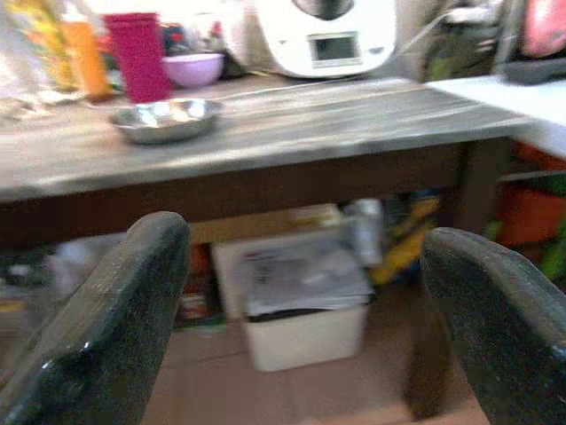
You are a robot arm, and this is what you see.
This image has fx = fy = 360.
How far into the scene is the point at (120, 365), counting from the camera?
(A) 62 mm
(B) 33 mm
A
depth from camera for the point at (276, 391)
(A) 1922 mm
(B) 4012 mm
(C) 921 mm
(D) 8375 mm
C
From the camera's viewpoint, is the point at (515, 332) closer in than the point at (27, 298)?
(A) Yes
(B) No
A
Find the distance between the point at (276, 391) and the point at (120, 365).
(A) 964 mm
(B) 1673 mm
A
